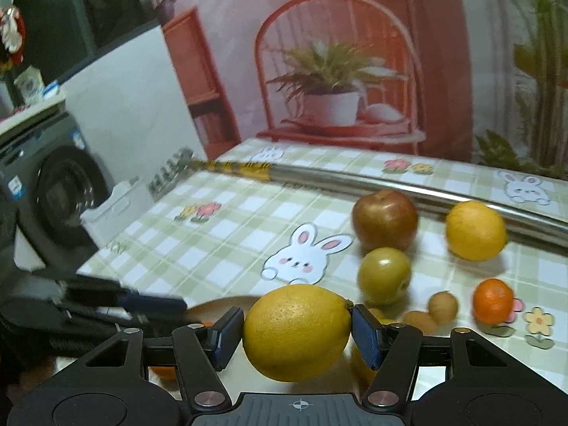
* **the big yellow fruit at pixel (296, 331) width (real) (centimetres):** 5
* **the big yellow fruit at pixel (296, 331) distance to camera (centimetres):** 12
